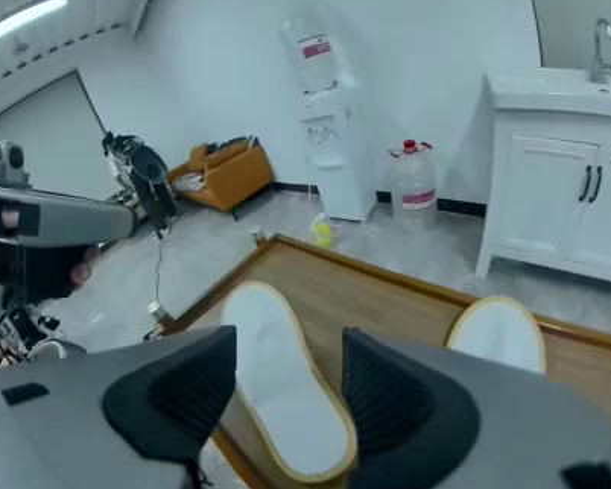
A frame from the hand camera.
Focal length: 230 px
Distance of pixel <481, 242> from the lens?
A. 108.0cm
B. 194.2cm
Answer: A
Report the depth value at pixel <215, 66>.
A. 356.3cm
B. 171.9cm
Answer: B
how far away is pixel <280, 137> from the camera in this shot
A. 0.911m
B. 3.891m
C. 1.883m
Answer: C
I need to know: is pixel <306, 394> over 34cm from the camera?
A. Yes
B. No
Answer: B
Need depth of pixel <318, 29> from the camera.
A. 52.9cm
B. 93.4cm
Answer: B
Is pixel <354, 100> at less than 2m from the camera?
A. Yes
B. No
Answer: A
